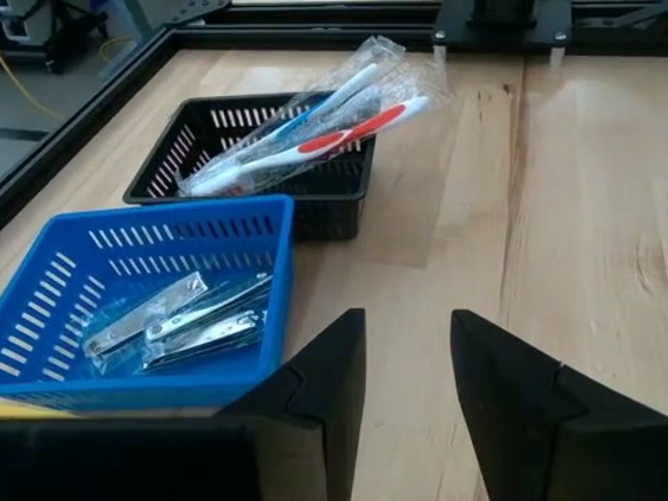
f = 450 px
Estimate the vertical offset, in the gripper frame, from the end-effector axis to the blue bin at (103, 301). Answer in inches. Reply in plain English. In the gripper's own frame, the vertical correction needed to align with the blue bin at (103, 301) is 2.9 inches down.
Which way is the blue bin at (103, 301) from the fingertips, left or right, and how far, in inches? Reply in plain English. With respect to the gripper tips, the lateral displacement of the blue bin at (103, 301) is 7.3 inches left.
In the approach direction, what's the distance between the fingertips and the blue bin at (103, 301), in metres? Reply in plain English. The approach depth from the fingertips to the blue bin at (103, 301) is about 0.167 metres.
